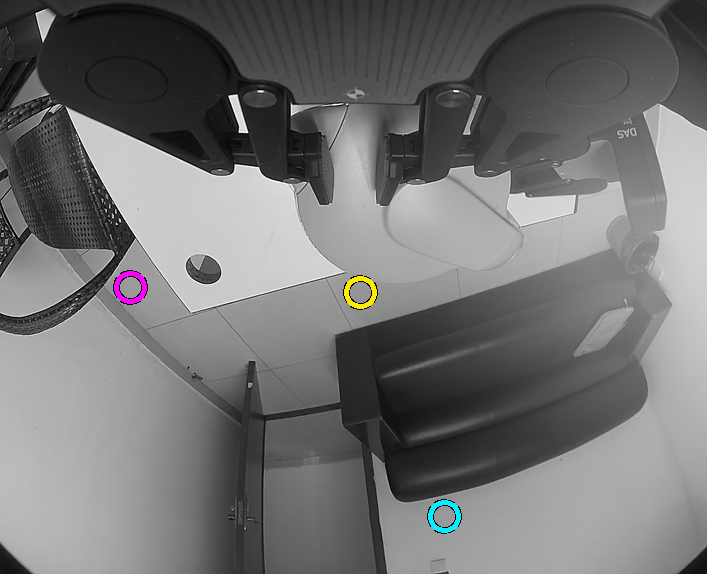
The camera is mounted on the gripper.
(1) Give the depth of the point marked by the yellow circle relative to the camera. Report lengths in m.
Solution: 1.80 metres
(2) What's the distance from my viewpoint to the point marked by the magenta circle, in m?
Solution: 1.55 metres
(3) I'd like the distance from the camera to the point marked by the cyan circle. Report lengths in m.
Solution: 1.63 metres
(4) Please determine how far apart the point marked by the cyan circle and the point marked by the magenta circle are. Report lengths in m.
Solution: 2.39 metres
